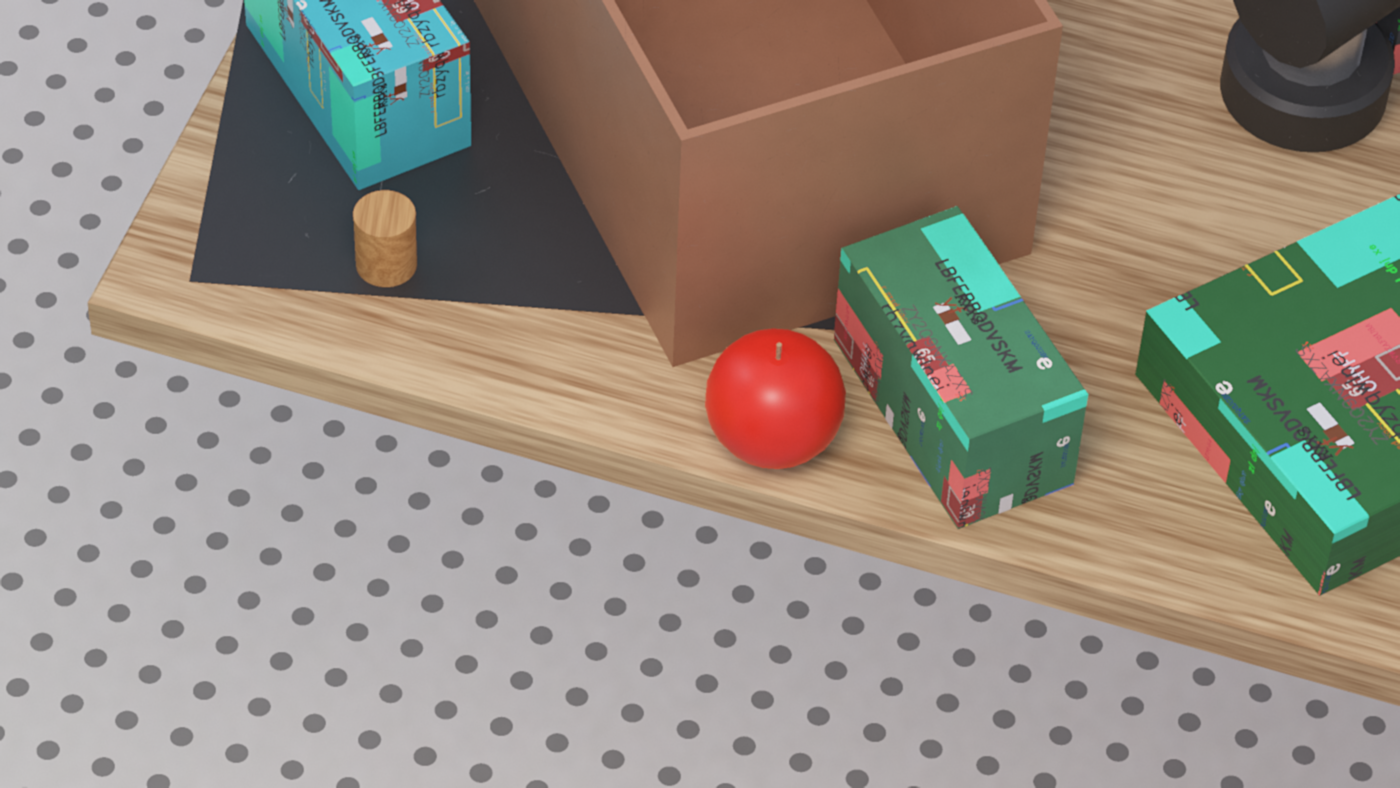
* **3D dist the cylinder near (385, 238) to the box near (959, 367) (meters):** 0.30
* **est. distance pixel (386, 234) to pixel (443, 90) (meters):** 0.09
* **camera-to-pixel (1067, 180) distance (meters):** 2.25
* **3D distance between pixel (1067, 180) and pixel (1042, 491) (meters):** 0.21
* **camera depth of pixel (1042, 491) (meters):** 2.12
